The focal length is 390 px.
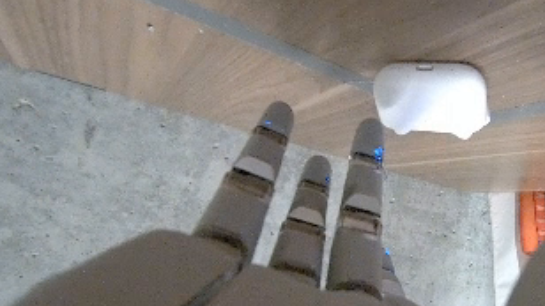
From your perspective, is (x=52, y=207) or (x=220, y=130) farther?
(x=220, y=130)

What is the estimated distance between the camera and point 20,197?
0.38m

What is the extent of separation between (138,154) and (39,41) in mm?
121

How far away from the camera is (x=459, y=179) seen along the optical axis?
0.45m

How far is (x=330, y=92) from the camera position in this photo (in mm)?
268

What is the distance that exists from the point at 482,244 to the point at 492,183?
0.15 meters

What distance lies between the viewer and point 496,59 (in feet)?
0.55

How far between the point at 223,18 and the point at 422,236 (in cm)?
40.7

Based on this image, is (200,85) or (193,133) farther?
(193,133)

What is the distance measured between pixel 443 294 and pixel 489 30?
460 mm

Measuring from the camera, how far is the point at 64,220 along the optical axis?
38.3cm

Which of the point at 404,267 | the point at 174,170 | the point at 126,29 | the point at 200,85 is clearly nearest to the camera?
the point at 126,29

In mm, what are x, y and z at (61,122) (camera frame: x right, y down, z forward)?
(-159, -19, 390)

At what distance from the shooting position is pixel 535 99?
195 mm

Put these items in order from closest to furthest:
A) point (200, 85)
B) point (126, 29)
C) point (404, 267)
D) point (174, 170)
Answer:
point (126, 29) < point (200, 85) < point (174, 170) < point (404, 267)

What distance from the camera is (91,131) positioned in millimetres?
396

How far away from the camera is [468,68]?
0.18 metres

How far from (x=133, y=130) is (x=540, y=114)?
33.7 cm

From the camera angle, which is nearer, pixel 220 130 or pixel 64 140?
pixel 64 140

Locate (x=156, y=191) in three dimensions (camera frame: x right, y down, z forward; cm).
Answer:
(-9.7, 3.5, 40.7)

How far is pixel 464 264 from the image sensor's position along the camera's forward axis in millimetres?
532

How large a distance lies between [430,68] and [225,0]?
95 millimetres

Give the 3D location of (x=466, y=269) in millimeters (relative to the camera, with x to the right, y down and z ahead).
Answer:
(288, 162, 533)
